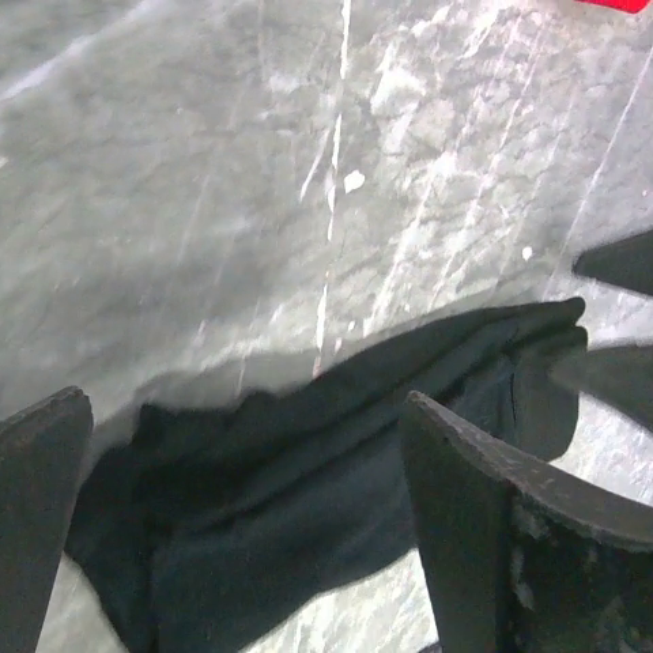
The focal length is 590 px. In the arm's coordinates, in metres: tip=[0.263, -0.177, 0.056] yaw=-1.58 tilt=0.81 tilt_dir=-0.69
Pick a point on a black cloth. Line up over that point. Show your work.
Black cloth: at (244, 510)
Spot straight below the gripper: (166, 350)
Error right in the image ≈ 0.024 m
Error up in the image ≈ -0.062 m
Image right, in the arm's axes = (cos(yaw), sin(yaw)) = (cos(-1.58), sin(-1.58)) = (-0.009, -1.000)
Image up, in the arm's axes = (-sin(yaw), cos(yaw)) = (1.000, -0.009)
Move = error right × image right + error up × image up = 0.024 × (-0.009, -1.000) + (-0.062) × (1.000, -0.009) = (-0.062, -0.023) m
Goal = tip + move = (0.263, -0.177) + (-0.062, -0.023) = (0.201, -0.200) m
Distance to move = √((-0.062)² + (-0.023)²) = 0.066 m
Lined up before moving (within 0.02 m)? 0.066 ≥ 0.02, so no
